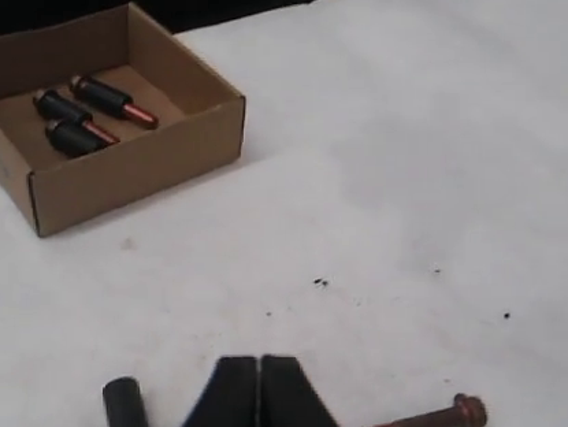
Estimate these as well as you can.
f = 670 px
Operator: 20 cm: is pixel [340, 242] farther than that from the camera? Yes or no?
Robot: Yes
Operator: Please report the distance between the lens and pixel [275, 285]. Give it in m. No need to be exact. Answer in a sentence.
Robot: The z-distance from the camera to pixel [275, 285] is 0.38 m.
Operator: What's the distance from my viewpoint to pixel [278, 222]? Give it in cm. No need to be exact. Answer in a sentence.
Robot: The estimated depth of pixel [278, 222] from the camera is 42 cm.
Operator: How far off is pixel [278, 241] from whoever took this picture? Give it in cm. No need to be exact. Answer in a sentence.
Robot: The depth of pixel [278, 241] is 41 cm.
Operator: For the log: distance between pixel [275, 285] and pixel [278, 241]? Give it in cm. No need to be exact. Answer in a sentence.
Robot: The straight-line distance between pixel [275, 285] and pixel [278, 241] is 3 cm.
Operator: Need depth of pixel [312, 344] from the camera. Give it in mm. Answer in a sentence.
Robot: Measured from the camera, pixel [312, 344] is 358 mm away.
